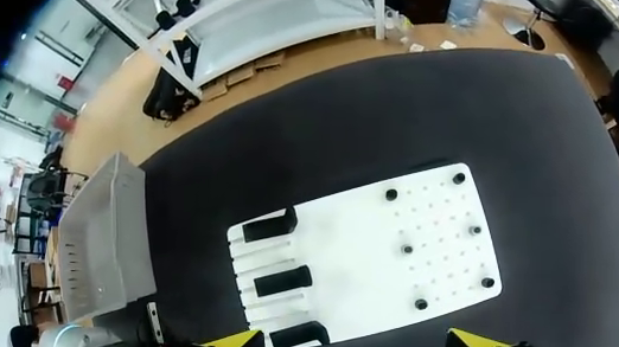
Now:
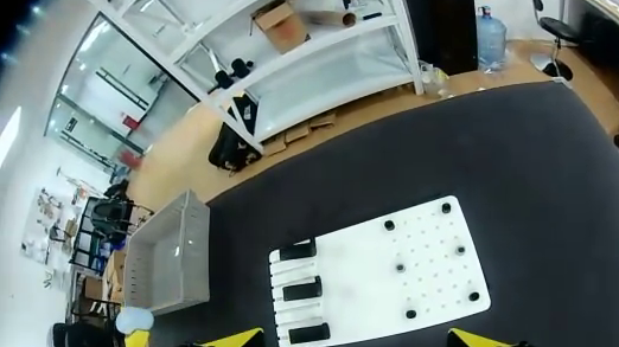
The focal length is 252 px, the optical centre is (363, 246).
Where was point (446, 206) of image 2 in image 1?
[460, 176]
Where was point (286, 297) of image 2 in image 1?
[260, 291]
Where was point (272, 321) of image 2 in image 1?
[241, 318]
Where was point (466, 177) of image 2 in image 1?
[473, 145]
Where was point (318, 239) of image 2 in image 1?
[298, 209]
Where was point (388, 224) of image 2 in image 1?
[390, 193]
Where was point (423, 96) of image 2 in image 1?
[384, 42]
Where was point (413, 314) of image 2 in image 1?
[422, 304]
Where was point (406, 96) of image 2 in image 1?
[364, 40]
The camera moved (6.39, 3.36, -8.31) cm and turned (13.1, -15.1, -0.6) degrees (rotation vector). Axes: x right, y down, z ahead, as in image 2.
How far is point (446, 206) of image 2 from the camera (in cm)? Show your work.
Same point in image 1: (460, 176)
Lens distortion: too large to triangulate
Estimated depth ≈ 31.5 cm
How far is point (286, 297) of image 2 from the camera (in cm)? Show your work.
Same point in image 1: (260, 291)
Lens distortion: too large to triangulate
Estimated depth ≈ 33.1 cm
